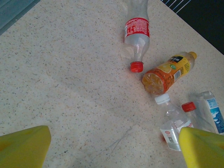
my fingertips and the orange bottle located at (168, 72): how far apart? About 26.3 centimeters.
